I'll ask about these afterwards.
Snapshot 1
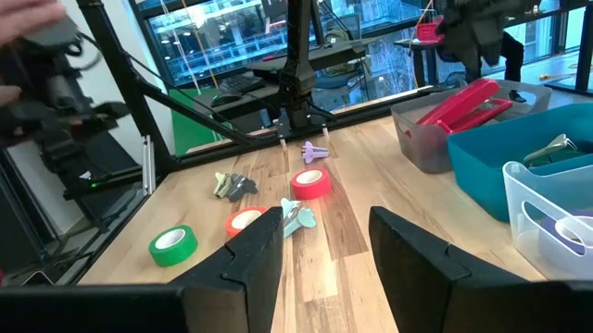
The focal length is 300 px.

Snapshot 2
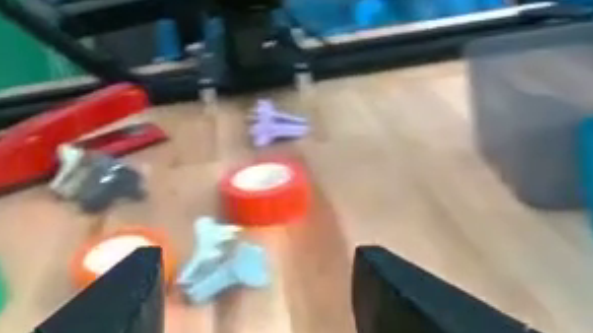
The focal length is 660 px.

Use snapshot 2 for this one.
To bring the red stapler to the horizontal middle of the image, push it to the right.
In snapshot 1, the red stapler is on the right.
